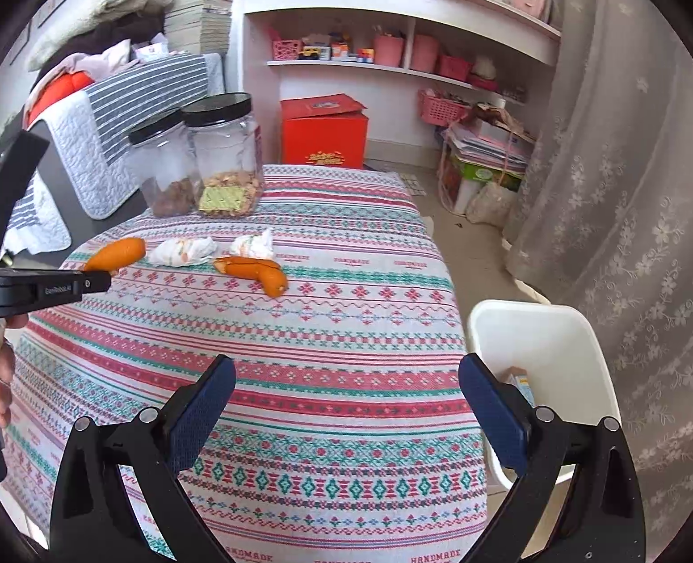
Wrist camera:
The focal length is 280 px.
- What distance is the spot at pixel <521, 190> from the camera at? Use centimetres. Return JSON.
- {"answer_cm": 67}
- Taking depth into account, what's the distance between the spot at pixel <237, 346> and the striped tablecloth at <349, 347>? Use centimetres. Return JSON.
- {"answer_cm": 10}
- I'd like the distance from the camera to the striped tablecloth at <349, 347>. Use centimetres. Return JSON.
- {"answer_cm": 25}
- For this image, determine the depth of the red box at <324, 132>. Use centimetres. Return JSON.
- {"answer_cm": 72}
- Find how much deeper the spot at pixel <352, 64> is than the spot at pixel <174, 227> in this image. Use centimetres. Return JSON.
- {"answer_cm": 38}
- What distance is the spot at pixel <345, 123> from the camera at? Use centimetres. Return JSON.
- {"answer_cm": 71}
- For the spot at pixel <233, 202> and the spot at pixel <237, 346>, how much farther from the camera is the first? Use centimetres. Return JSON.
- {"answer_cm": 11}
